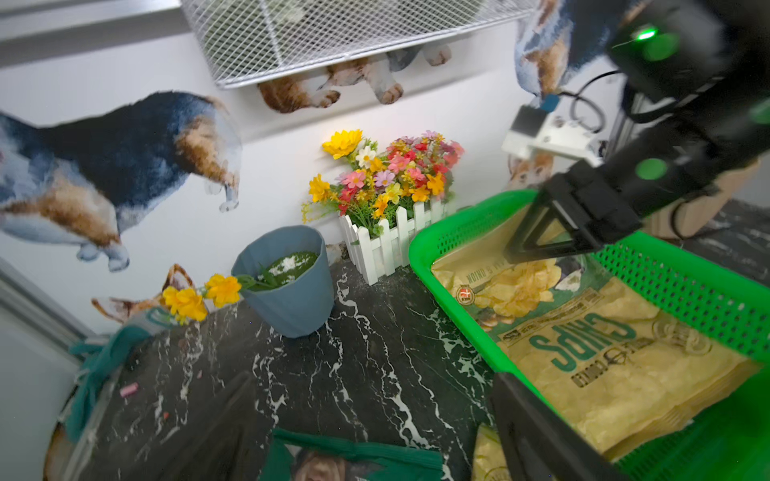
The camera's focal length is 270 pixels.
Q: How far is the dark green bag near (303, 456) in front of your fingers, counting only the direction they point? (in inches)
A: 3.8
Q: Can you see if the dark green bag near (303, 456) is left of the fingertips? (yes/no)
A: Yes
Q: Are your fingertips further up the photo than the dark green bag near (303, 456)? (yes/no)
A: Yes
